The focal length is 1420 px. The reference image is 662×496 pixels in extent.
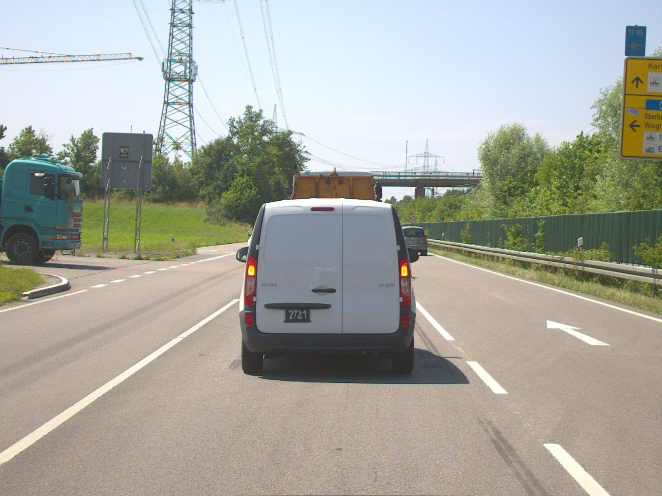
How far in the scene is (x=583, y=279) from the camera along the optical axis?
124ft

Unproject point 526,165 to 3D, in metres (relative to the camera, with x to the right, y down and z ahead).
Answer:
(10.74, -4.54, 77.98)

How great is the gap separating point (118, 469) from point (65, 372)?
5914 millimetres

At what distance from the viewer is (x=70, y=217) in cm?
4563

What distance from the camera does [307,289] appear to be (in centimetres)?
1370

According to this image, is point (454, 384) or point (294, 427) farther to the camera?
point (454, 384)

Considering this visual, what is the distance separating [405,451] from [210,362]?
6345 mm

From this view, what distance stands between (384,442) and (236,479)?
1716 mm

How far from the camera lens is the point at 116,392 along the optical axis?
12.8 m

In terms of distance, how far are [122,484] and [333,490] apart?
124cm

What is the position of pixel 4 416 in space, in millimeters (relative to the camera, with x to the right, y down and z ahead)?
(-2567, 1315, 11188)

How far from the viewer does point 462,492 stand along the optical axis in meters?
8.15

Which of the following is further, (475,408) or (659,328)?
(659,328)

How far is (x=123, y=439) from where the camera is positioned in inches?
393

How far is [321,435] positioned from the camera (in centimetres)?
1024

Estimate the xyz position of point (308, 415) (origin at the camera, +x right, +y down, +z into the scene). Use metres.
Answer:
(-0.18, 1.32, 11.19)

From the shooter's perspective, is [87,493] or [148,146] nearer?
[87,493]

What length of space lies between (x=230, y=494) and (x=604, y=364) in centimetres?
875

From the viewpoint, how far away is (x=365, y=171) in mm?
42481

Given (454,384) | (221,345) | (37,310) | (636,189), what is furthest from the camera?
(636,189)

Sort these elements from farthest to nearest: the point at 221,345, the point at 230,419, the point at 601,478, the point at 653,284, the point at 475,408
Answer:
the point at 653,284
the point at 221,345
the point at 475,408
the point at 230,419
the point at 601,478

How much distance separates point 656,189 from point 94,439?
3324 cm

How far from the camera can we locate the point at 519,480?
337 inches
